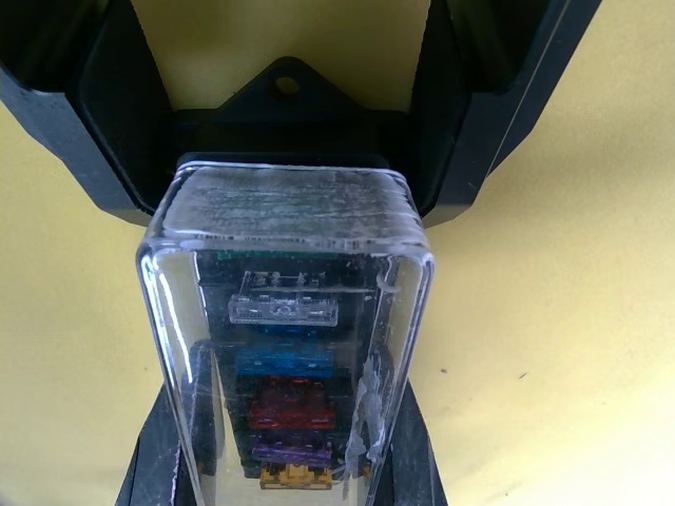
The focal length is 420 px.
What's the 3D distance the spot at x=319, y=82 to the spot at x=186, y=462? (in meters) 0.084 m
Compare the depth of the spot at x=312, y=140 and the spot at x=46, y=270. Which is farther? the spot at x=46, y=270
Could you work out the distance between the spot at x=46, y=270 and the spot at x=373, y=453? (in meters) 0.101 m
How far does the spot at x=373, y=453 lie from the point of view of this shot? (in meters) 0.088 m
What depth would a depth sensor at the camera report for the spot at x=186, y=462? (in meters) 0.090 m
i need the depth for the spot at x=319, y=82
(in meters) 0.079 m
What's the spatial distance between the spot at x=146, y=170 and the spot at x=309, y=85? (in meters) 0.033 m
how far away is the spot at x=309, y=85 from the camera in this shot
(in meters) 0.077 m
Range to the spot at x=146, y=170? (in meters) 0.071 m
